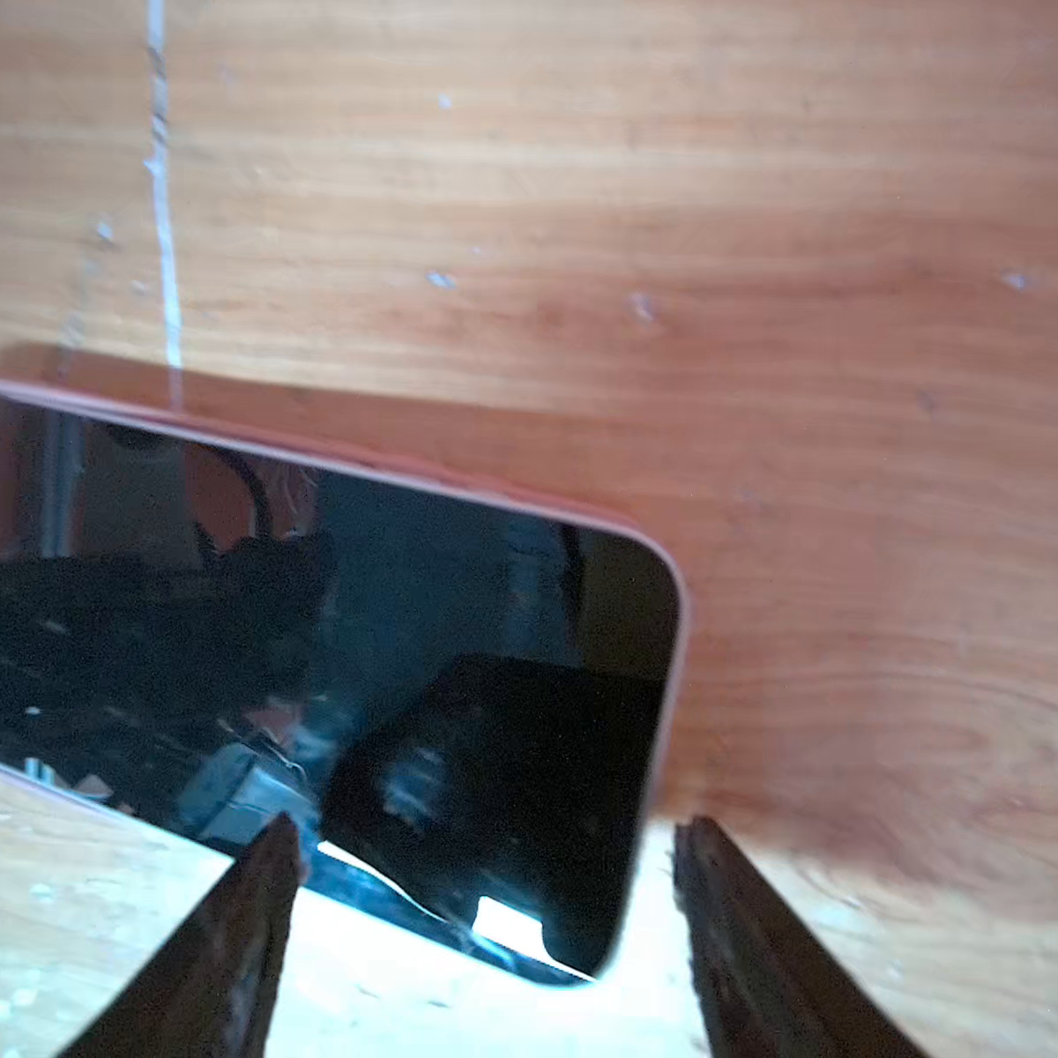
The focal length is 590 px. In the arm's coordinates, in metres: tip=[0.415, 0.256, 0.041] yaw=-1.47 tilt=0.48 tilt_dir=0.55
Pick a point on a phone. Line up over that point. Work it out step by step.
Phone: at (229, 633)
Spot straight below the gripper: (502, 797)
Offset right in the picture ≈ -0.055 m
Offset up in the picture ≈ 0.027 m
Picture right, in the arm's axes = (cos(yaw), sin(yaw)) = (cos(-1.47), sin(-1.47)) = (0.101, -0.995)
Picture up, in the arm's axes = (-sin(yaw), cos(yaw)) = (0.995, 0.101)
Move = offset right × picture right + offset up × picture up = -0.055 × (0.101, -0.995) + 0.027 × (0.995, 0.101) = (0.021, 0.057) m
Target = tip + move = (0.415, 0.256) + (0.021, 0.057) = (0.436, 0.313) m
Length of the move = √(0.021² + 0.057²) = 0.061 m
Lined up before the move (within 0.02 m)? 0.061 ≥ 0.02, so no
